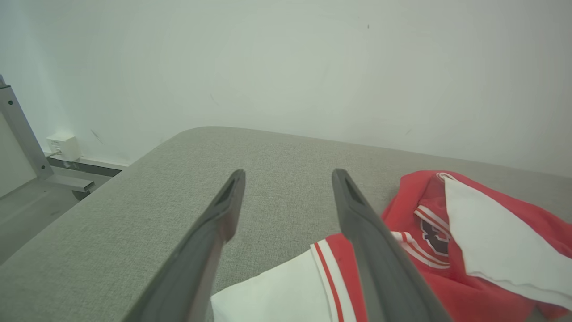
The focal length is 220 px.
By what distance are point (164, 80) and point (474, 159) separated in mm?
942

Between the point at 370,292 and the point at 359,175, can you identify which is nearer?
the point at 370,292

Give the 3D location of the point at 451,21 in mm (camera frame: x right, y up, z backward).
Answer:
(381, 310, -482)

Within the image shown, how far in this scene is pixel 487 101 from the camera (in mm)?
549

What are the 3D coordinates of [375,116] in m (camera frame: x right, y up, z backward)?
(0.248, 0.109, -0.603)

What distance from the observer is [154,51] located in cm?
59.2

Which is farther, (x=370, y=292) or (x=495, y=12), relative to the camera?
(x=495, y=12)

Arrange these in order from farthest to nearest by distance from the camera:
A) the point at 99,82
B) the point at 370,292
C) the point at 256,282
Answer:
the point at 99,82, the point at 256,282, the point at 370,292

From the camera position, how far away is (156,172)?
0.333 meters

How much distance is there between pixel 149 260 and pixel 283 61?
1.688 ft

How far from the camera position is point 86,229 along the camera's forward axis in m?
0.236

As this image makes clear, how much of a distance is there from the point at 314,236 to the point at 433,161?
1.088ft

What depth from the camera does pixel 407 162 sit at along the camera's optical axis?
40.7cm

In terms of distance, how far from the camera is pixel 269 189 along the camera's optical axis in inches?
11.75

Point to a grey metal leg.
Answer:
(22, 138)

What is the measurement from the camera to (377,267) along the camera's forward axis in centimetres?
6.5

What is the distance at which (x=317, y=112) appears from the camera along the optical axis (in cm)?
61.7

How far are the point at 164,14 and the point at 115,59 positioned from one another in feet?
0.699
